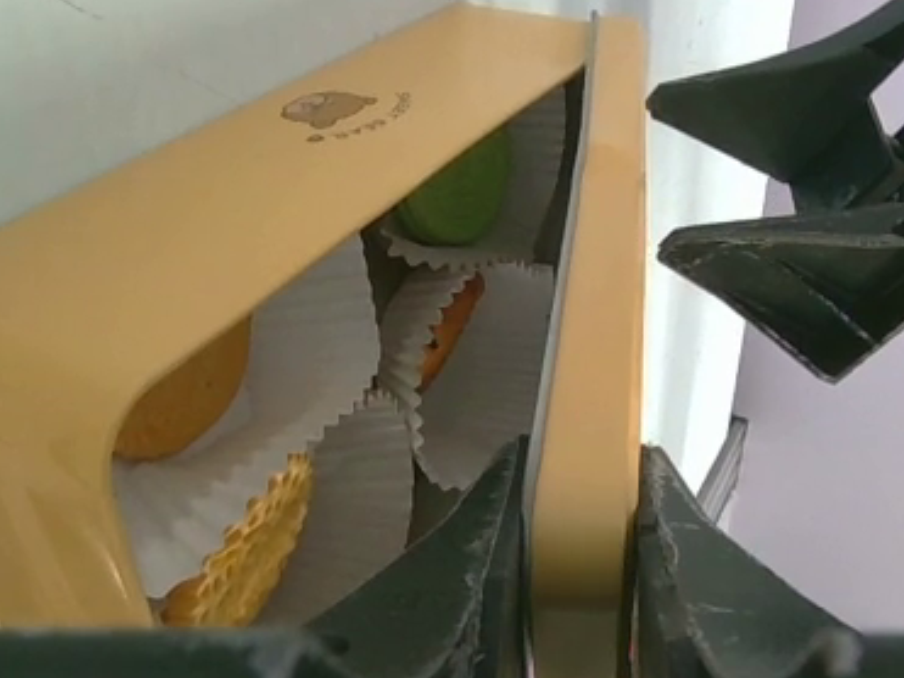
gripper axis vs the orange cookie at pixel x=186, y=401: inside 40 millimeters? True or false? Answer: False
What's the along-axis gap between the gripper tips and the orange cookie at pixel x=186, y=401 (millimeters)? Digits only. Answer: 29
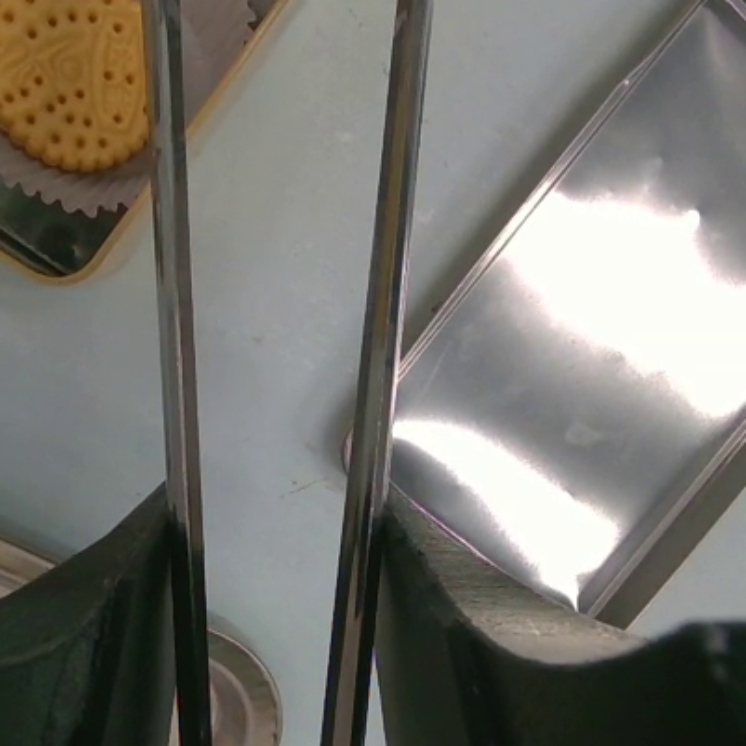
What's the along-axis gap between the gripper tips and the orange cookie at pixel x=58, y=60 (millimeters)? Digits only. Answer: 100
